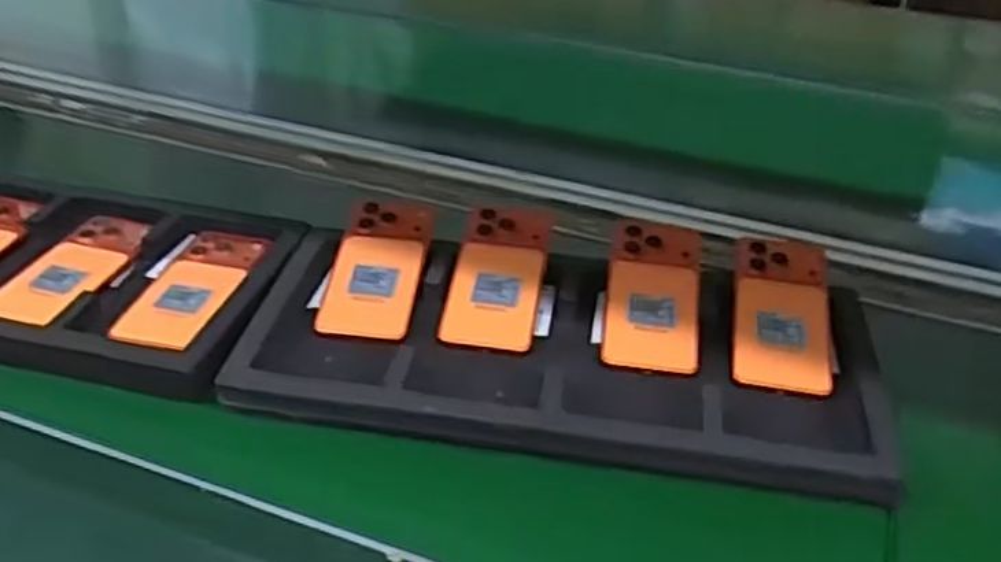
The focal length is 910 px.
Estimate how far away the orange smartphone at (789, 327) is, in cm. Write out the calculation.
Edges: (786, 241), (782, 391)
Actual span parallel to the image plane: about 12.5 cm
Apparent span = sqrt((786 - 782)^2 + (391 - 241)^2) = 150 px
Depth = focal length * actual span / apparent span = 910 * 12.5 / 150 = 75.8 cm
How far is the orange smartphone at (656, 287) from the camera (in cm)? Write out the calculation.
Edges: (650, 222), (651, 371)
Actual span parallel to the image plane: about 12.6 cm
Apparent span = sqrt((651 - 650)^2 + (371 - 222)^2) = 149 px
Depth = focal length * actual span / apparent span = 910 * 12.6 / 149 = 77.0 cm
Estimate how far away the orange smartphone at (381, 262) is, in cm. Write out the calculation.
Edges: (393, 201), (357, 337)
Actual span parallel to the image plane: about 12.1 cm
Apparent span = sqrt((393 - 357)^2 + (337 - 201)^2) = 141 px
Depth = focal length * actual span / apparent span = 910 * 12.1 / 141 = 78.1 cm
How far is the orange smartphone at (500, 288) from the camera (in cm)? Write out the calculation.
Edges: (507, 207), (483, 348)
Actual span parallel to the image plane: about 12.4 cm
Apparent span = sqrt((507 - 483)^2 + (348 - 207)^2) = 143 px
Depth = focal length * actual span / apparent span = 910 * 12.4 / 143 = 78.9 cm
